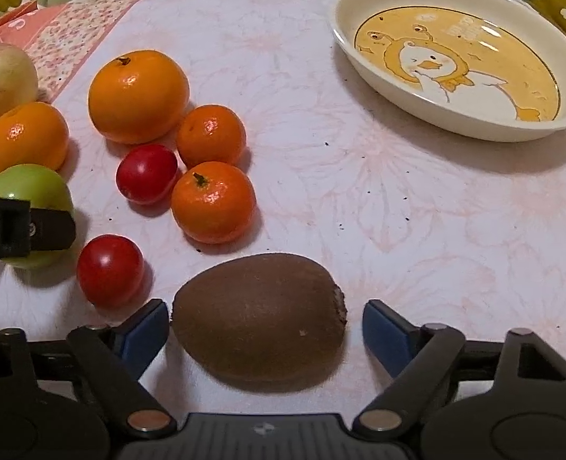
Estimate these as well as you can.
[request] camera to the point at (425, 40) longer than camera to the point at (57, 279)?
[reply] yep
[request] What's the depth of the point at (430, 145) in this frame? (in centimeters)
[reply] 21.4 cm
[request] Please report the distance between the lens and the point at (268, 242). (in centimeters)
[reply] 18.7 cm
